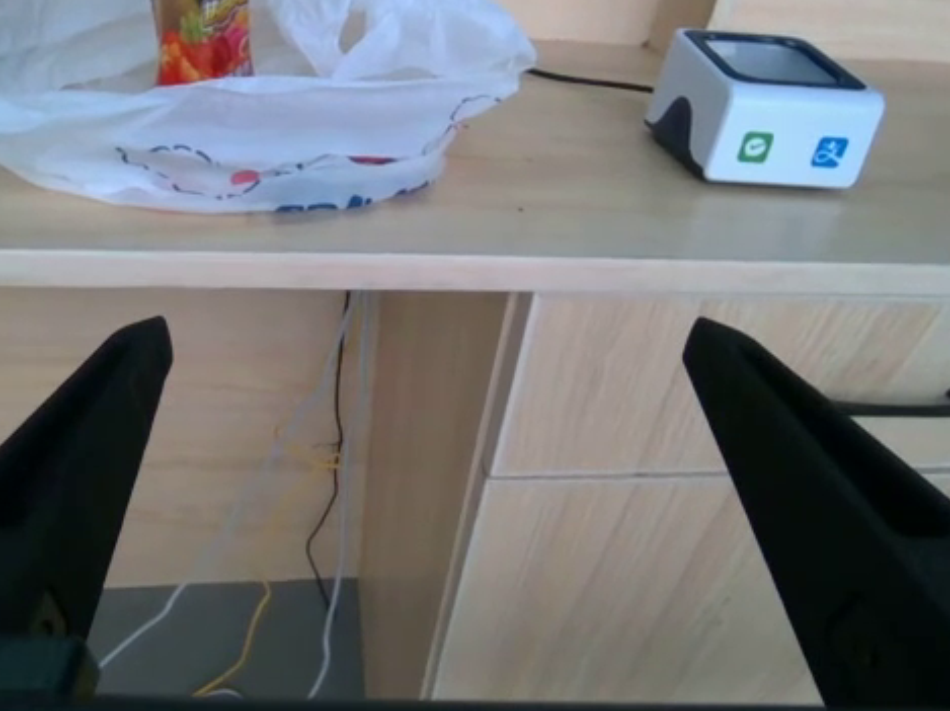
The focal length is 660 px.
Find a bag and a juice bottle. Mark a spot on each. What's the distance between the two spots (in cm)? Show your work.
Bag: pixel (13, 67), depth ≈ 35.1 cm
Juice bottle: pixel (207, 19), depth ≈ 36.4 cm
Offset in the image plane ≈ 10.6 cm
Depth offset = 36.4 − 35.1 = 1.3 cm
Total distance = √(offset in the image plane² + depth offset²) = √(10.6² + 1.3²) = 10.7 cm
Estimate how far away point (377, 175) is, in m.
0.323
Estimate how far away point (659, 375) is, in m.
0.369
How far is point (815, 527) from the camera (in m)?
0.092
